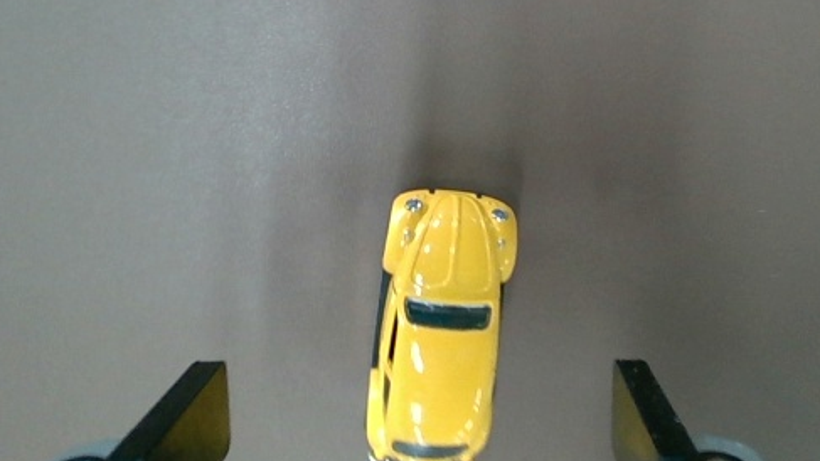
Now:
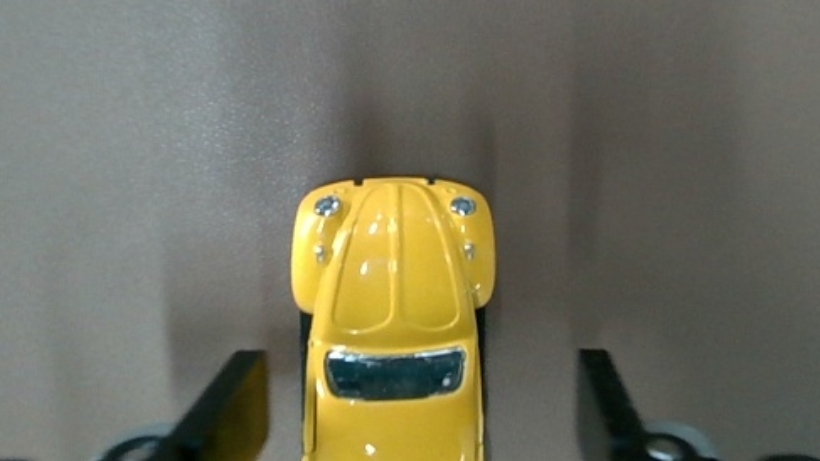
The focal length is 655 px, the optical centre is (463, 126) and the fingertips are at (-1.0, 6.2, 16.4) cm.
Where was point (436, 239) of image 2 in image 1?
[481, 234]
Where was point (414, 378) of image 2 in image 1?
[459, 319]
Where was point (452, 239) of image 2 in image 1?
[491, 235]
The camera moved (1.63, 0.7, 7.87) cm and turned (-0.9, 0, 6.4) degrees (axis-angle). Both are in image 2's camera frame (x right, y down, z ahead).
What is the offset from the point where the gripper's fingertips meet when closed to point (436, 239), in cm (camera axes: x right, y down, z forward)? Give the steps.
Match in image 1: (481, 234)
Lens distortion: small
Without the rotation = (481, 234) rotated by (0.9, 0, -6.4) degrees = (492, 221)
Shift in x = 492 − 436 = 56 px
Pixels from centre = 492 − 463 = 29 px
Depth = (focal length × move right − pixels from centre × move ahead) / shift = (655 × 1.63 − 29 × 7.87) / 56 = (1067.65 − 228.23) / 56 = 839.42 / 56 = 15.0 cm
Right of the camera = (x − centre x) × depth / focal length = (436 − 463) × 15.0 / 655 = -0.6 cm
Down from the camera = (y − centre y) × depth / focal length = (239 − 126) × 15.0 / 655 = 2.6 cm
Offset = (right, down, depth) − fingertips = (-0.6, 2.6, 15.0) − (-1.0, 6.2, 16.4) = (0.4, -3.6, -1.4) cm
Between the fingers? no
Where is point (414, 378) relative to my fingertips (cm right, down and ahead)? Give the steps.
Match in image 1: (459, 319)
Lens distortion: small
Without the rotation = (459, 319) rotated by (0.9, 0, -6.4) degrees = (480, 307)
Shift in y = 307 − 378 = -71 px
Pixels from centre = 307 − 126 = 181 px
Depth = (focal length × move down − pixels from centre × move ahead) / shift = (655 × 0.7 − 181 × 7.87) / (-71) = (458.5 − 1424.47) / (-71) = -965.97 / (-71) = 13.6 cm
Right of the camera = (x − centre x) × depth / focal length = (414 − 463) × 13.6 / 655 = -1.0 cm
Down from the camera = (y − centre y) × depth / focal length = (378 − 126) × 13.6 / 655 = 5.2 cm
Offset = (right, down, depth) − fingertips = (-1.0, 5.2, 13.6) − (-1.0, 6.2, 16.4) = (0.0, -1.0, -2.8) cm
Between the fingers? maybe
